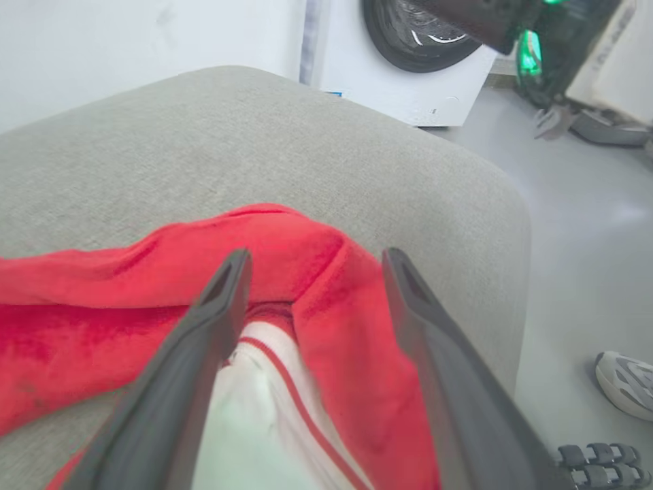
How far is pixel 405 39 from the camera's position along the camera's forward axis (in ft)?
3.29

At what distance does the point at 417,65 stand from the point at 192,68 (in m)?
0.75

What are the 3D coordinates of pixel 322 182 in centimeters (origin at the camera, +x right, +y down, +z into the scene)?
(-0.4, -5.7, 29.8)

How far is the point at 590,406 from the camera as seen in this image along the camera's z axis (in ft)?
3.13

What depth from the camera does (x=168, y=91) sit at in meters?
0.37

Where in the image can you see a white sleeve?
[256, 409]

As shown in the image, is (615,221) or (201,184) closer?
(201,184)

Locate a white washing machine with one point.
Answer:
[413, 74]

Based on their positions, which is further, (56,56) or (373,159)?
(56,56)

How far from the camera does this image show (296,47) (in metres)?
0.94

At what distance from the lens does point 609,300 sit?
43.75 inches

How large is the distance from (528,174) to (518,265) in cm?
125.5

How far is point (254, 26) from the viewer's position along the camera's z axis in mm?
766

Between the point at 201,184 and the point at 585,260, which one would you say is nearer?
the point at 201,184

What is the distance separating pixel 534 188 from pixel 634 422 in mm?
856

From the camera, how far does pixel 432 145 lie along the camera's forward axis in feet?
1.33

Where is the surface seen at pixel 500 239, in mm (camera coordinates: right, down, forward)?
(161, -6, 306)

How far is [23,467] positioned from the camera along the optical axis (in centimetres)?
13.1

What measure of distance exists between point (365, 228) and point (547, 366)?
0.89 meters
